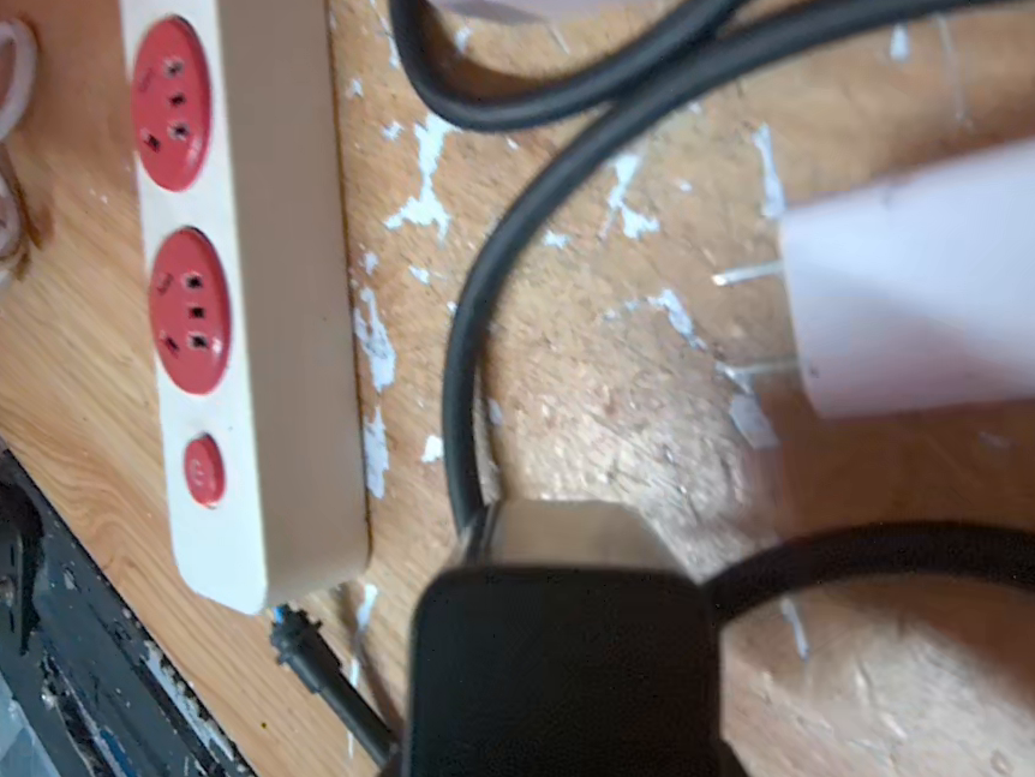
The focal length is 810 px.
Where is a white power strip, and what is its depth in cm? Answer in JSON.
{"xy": [228, 124], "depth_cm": 17.5}
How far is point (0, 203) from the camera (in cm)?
33.2
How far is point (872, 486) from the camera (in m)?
0.12
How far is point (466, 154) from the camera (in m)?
0.17
